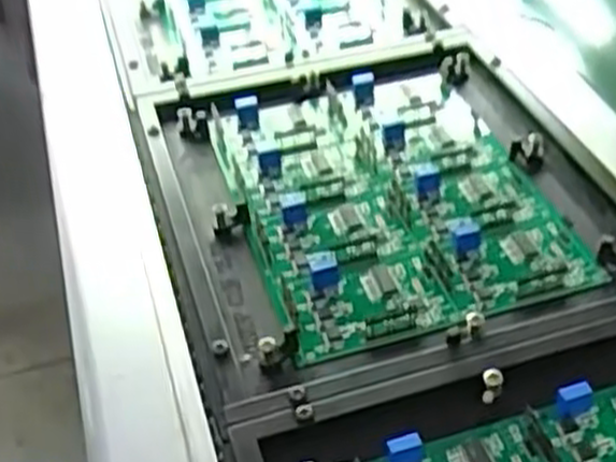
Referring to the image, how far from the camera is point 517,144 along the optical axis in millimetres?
459

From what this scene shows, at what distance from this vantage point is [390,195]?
444 mm

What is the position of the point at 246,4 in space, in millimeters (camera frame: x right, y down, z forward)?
(-39, -145, 559)

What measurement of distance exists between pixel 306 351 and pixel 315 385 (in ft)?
0.09

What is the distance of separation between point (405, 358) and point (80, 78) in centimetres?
62.0

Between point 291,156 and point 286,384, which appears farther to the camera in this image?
point 291,156

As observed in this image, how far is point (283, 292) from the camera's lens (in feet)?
1.32

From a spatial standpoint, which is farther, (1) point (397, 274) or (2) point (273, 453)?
(1) point (397, 274)

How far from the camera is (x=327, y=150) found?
47.8cm

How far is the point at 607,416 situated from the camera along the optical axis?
1.134ft

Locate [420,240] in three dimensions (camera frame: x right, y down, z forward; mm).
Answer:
(56, 5, 425)

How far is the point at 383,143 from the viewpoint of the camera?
47.5 cm

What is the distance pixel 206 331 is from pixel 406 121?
17.9 cm

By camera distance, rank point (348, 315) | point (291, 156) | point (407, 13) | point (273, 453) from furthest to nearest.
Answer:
point (407, 13) → point (291, 156) → point (348, 315) → point (273, 453)

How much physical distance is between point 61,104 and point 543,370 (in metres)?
0.75

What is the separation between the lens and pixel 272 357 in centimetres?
37.4

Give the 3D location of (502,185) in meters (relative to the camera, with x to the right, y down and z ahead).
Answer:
(0.103, -0.024, 0.454)

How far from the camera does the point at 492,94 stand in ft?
1.72

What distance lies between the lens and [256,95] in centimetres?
50.3

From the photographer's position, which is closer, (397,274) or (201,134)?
(397,274)

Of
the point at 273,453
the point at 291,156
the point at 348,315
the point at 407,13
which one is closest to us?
the point at 273,453

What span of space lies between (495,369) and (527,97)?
0.725 ft

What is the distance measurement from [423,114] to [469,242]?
10.5 centimetres
